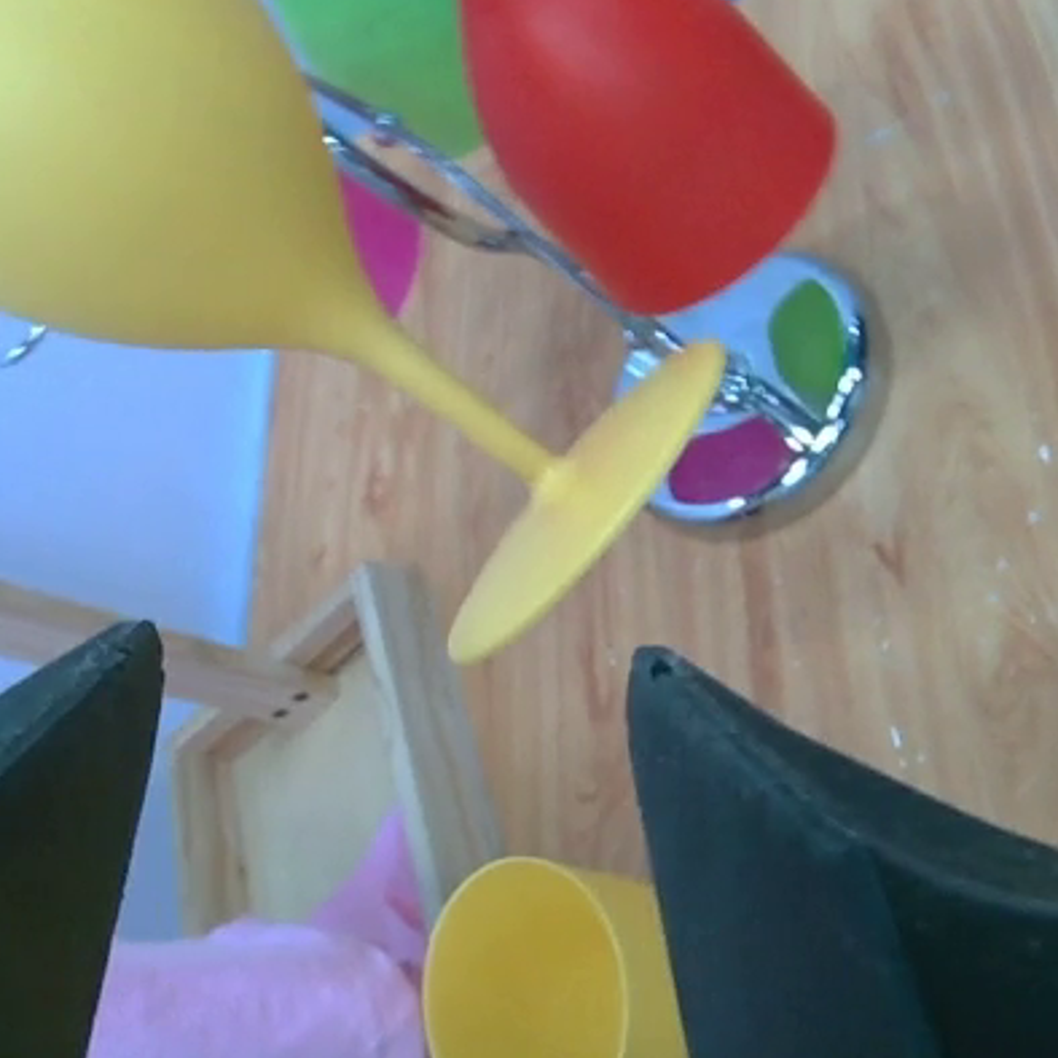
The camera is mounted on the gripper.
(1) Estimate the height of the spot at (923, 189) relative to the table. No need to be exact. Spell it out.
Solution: zero inches
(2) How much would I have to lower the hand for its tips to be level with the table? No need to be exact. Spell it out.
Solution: thirteen inches
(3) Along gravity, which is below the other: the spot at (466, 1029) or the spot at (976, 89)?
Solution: the spot at (976, 89)
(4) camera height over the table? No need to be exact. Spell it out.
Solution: seventeen inches
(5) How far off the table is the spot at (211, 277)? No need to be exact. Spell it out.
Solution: fourteen inches
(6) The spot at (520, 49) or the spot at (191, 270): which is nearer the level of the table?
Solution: the spot at (520, 49)
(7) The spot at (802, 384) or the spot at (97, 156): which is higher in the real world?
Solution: the spot at (97, 156)
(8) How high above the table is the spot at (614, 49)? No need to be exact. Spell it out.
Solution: ten inches
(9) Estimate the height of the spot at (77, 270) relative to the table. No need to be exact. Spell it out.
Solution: fifteen inches
